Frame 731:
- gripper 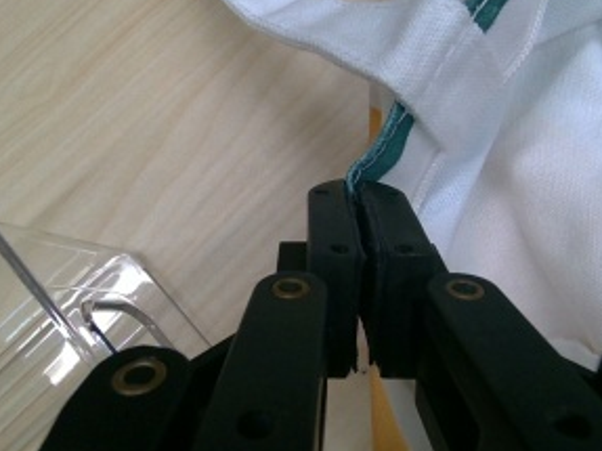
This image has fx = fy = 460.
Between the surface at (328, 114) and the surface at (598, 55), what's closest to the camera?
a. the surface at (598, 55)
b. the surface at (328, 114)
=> a.
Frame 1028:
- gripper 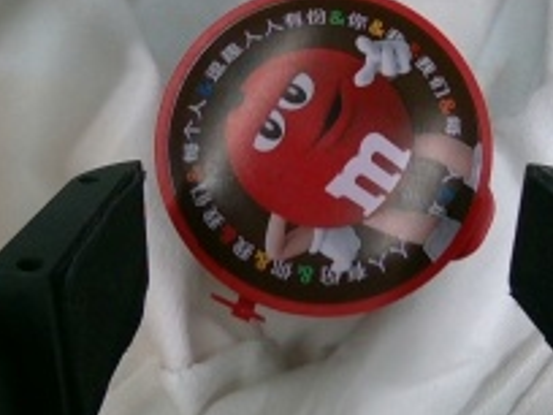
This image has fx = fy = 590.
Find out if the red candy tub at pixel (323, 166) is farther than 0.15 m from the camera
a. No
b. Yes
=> a.
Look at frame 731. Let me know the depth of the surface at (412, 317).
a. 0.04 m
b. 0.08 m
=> b.
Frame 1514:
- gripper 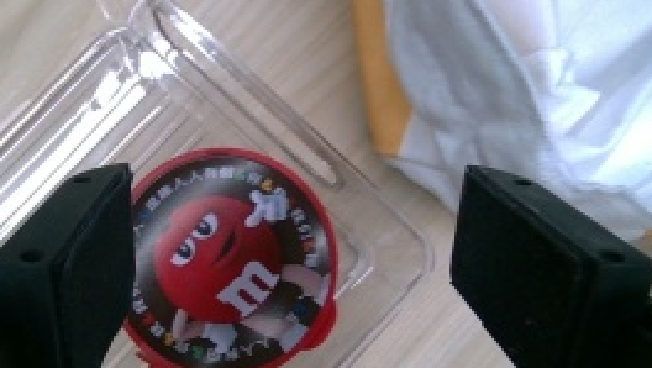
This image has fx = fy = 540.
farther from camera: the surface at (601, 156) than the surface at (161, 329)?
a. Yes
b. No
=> a.
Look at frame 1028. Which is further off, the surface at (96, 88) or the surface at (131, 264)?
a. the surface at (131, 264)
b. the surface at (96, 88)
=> b.
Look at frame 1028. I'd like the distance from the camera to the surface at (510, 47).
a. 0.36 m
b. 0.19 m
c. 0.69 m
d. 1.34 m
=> b.
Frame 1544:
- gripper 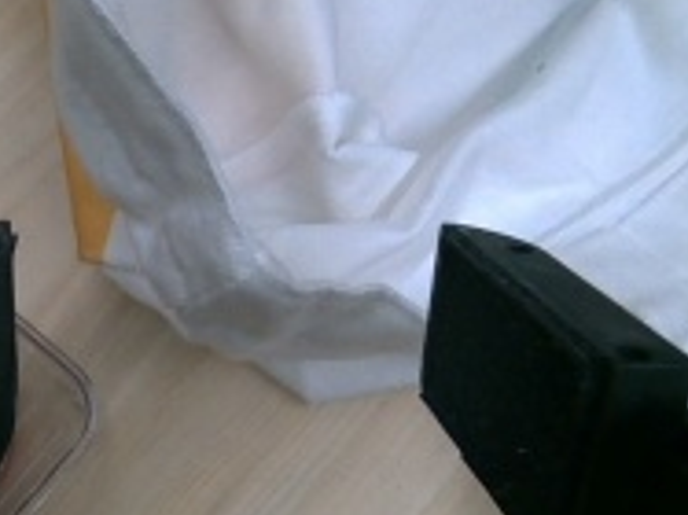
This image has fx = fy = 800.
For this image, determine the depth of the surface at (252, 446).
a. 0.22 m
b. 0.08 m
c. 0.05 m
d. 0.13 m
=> a.
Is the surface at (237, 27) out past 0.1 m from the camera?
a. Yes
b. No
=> a.
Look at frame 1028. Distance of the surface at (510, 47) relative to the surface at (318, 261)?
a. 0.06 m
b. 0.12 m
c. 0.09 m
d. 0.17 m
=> b.
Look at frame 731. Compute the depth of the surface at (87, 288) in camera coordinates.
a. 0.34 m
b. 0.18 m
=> b.
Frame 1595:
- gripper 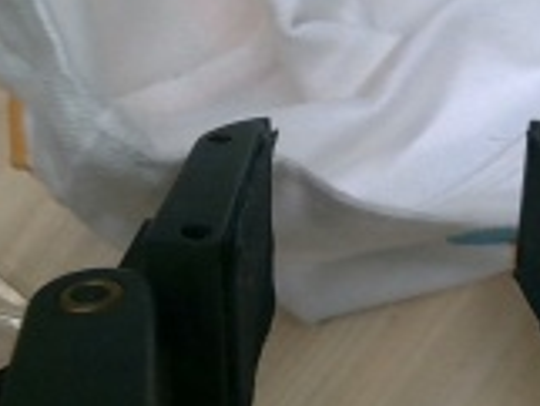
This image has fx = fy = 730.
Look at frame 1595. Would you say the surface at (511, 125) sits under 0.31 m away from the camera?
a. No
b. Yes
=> b.
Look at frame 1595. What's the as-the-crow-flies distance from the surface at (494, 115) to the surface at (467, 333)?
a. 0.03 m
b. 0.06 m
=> b.
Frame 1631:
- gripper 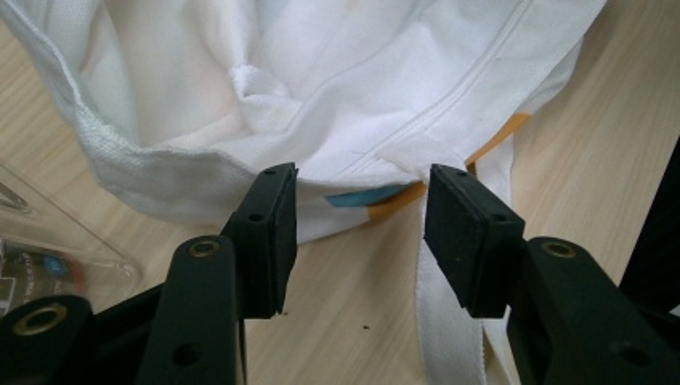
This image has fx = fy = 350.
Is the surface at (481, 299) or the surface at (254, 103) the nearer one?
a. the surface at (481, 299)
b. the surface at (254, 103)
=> a.
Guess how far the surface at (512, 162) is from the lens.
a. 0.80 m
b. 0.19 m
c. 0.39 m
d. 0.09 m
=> b.
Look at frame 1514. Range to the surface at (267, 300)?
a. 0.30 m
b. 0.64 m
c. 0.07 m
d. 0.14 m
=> d.
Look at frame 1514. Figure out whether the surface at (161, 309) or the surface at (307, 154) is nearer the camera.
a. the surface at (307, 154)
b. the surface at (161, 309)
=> b.
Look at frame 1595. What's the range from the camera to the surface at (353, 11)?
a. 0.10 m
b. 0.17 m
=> b.
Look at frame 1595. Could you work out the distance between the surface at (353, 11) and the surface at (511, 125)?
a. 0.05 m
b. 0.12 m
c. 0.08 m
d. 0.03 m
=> a.
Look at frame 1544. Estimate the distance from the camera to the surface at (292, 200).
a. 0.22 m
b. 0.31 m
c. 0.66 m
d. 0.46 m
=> a.
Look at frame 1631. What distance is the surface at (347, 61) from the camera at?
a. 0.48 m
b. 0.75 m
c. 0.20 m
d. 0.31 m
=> c.
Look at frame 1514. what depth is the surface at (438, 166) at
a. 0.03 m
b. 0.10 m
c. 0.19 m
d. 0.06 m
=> c.
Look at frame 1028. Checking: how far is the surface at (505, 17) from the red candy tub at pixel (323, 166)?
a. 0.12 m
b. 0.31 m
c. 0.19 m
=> a.
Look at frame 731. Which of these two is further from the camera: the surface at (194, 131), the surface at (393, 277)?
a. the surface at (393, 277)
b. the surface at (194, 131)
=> b.
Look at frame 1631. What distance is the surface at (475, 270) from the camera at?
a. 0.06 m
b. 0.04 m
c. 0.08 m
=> c.
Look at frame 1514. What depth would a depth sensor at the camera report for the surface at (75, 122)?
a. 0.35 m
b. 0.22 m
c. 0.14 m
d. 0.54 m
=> b.
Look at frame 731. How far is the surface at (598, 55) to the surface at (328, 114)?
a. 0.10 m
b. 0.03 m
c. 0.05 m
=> a.
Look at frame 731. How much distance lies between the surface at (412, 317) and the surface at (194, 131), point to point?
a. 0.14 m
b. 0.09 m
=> a.
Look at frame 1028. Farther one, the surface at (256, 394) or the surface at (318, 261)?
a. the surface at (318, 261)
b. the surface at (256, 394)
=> b.
